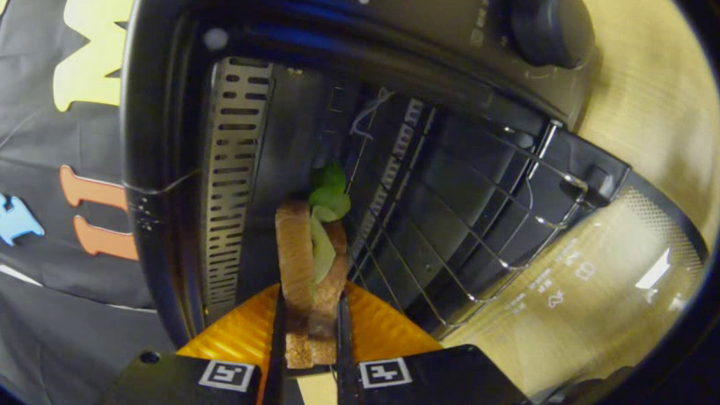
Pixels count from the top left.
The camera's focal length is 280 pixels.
The range from the camera to the square black-and-white marker tag at pixel [226, 375] is six centimetres.
distance from the square black-and-white marker tag at pixel [226, 375] to the spot at pixel [432, 70] is roughly eleven centimetres
The distance from the spot at pixel [316, 355] to the spot at pixel [115, 113] is sixty-one centimetres.
In the comparison between the spot at pixel [432, 70] and the spot at pixel [316, 355], the closer to the camera is the spot at pixel [432, 70].
Looking through the camera, the spot at pixel [115, 113] is about thirty-eight centimetres away.
The image puts the spot at pixel [77, 113] at a depth of thirty-four centimetres.
The depth of the spot at pixel [362, 73] is six centimetres.
From the viewpoint of this photo, the spot at pixel [510, 113] is eight centimetres away.
